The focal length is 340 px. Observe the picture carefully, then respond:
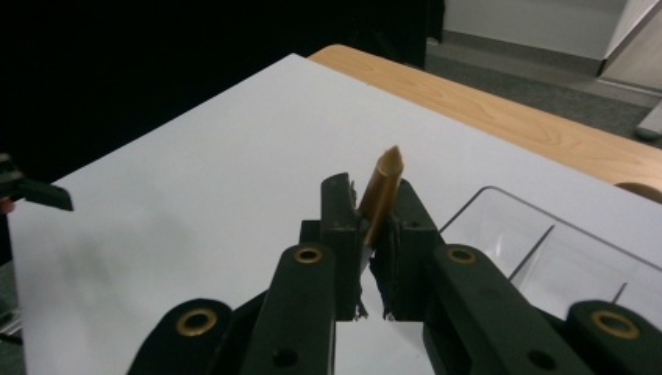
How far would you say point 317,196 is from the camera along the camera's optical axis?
1.224ft

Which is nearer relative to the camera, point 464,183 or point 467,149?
point 464,183

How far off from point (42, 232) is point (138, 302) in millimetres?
200

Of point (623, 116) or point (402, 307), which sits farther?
point (623, 116)

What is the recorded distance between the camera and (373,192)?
8.6 centimetres

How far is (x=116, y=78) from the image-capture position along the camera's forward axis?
0.79 meters

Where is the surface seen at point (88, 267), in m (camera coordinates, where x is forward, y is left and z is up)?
(0.364, 0.261, -0.086)

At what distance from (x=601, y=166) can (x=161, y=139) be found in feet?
1.83

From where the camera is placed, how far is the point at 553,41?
142.6 cm

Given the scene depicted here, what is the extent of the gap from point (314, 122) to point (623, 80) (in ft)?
4.82

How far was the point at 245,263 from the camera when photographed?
0.33 m

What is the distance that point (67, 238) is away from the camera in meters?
0.40

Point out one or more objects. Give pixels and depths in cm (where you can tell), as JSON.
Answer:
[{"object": "clear plastic tray", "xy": [547, 250]}, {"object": "slim brown pencil", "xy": [380, 191], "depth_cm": 8.5}]

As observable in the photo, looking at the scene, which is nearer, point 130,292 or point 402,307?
point 402,307

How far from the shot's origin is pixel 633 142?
364 millimetres

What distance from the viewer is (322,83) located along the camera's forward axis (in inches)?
20.88

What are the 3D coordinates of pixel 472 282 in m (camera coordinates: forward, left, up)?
(0.064, -0.027, -0.018)

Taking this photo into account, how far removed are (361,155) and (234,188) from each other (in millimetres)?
157
